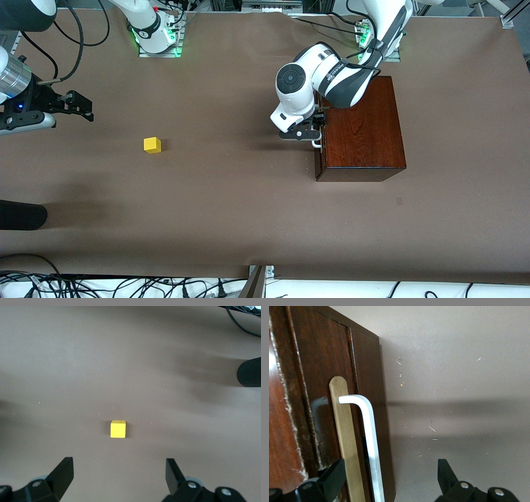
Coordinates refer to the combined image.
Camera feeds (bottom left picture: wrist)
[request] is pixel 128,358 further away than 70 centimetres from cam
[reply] no
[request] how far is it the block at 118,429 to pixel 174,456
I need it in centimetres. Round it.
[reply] 24
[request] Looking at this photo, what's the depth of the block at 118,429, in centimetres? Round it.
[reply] 53
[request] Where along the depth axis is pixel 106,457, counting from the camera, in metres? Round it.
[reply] 0.59
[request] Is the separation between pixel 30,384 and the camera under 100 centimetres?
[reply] yes
